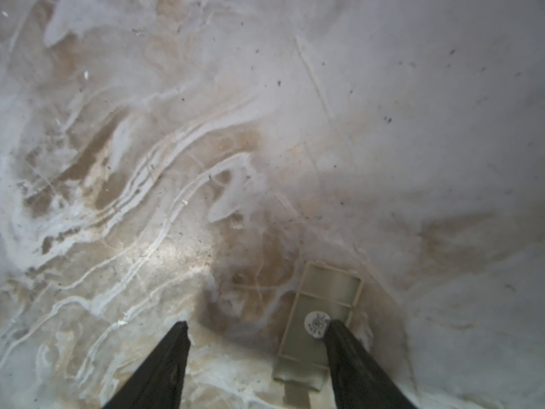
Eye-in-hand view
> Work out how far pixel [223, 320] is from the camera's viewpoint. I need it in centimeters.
~10.3 cm
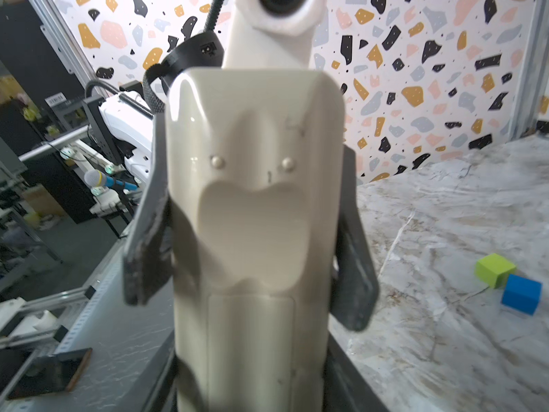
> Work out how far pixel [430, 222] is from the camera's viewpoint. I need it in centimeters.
~50.8 cm
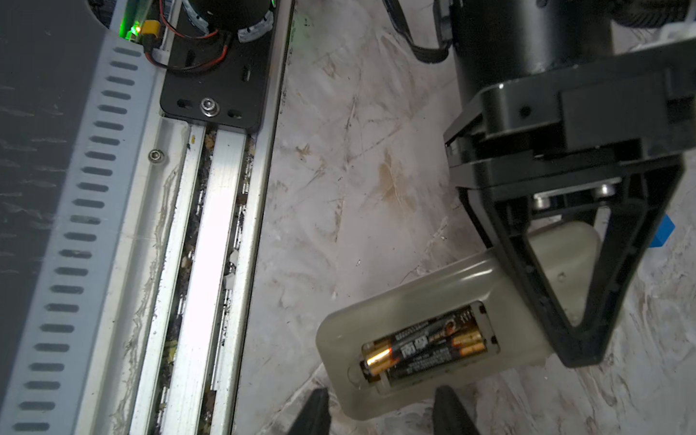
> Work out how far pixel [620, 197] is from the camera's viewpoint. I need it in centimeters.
~10.3 cm
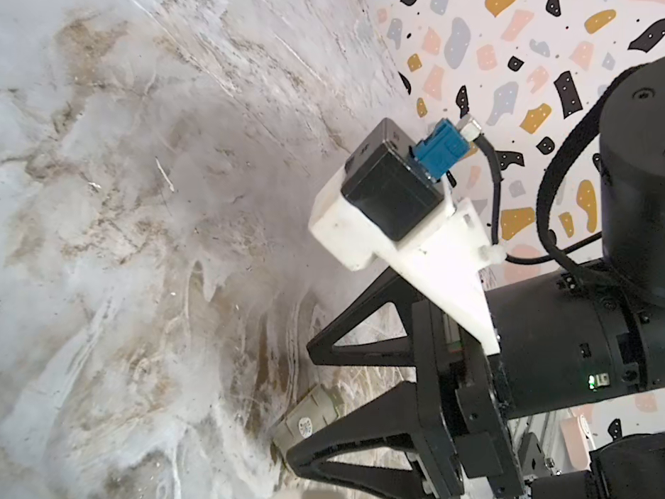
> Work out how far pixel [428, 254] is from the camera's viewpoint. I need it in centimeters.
~18.3 cm
